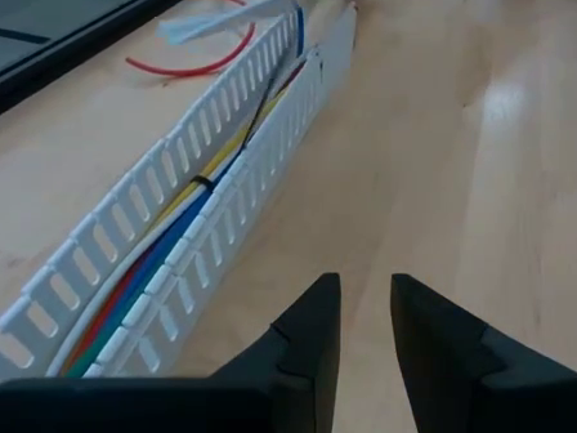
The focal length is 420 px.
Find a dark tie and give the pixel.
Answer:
[200, 179]

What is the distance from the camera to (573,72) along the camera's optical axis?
1.170 ft

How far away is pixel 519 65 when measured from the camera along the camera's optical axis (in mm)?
368

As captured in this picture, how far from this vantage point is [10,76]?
1.113 ft

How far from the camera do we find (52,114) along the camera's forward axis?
0.336 metres

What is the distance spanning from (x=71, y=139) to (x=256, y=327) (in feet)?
0.677

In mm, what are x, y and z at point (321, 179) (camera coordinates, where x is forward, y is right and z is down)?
(273, 22, -24)

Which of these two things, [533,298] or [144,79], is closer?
[533,298]

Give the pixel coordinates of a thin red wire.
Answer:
(193,72)

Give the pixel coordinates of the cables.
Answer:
[162,244]

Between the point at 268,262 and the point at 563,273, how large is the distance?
16.2cm

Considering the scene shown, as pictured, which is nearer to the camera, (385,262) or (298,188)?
(385,262)

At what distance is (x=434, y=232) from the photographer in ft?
0.781

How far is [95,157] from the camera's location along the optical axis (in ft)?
0.976

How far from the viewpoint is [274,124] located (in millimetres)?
248

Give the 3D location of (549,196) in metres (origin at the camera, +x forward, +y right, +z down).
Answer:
(0.253, 0.169, -0.013)

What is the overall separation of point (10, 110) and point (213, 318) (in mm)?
257

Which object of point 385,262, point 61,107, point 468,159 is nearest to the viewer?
point 385,262

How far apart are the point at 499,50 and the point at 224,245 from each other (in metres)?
0.342

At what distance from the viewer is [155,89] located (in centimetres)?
35.6
